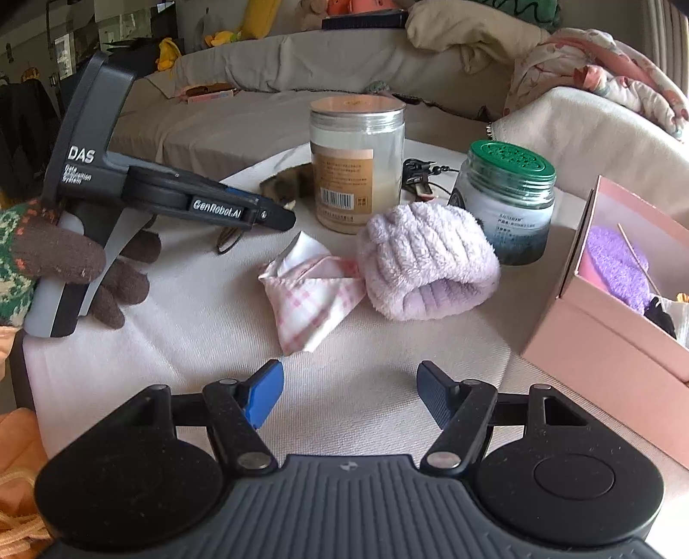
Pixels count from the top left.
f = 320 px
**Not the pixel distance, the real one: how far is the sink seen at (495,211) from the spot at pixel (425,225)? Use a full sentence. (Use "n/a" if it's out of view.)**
n/a

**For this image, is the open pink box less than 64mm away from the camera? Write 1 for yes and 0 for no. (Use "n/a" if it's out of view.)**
0

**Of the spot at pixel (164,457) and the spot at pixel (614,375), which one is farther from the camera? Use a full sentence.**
Of the spot at pixel (614,375) and the spot at pixel (164,457), the one farther from the camera is the spot at pixel (614,375).

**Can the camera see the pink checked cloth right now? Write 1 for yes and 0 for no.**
1

